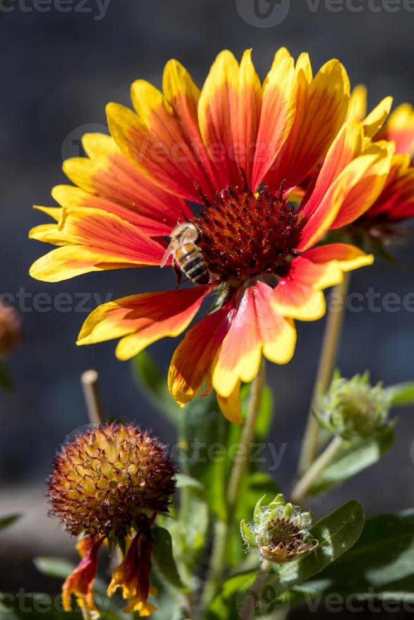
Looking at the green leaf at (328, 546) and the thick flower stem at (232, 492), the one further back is the thick flower stem.
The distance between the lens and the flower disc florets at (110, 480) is 20 centimeters.
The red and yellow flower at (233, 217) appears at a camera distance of 22 centimeters.
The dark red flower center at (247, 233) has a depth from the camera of 22 centimeters.
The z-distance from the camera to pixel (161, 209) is 23 centimeters.
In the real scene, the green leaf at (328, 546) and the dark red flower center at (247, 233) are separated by 6 centimeters, point to point.
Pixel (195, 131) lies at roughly 23 centimeters from the camera.
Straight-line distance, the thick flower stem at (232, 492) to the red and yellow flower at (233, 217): 6 centimeters.
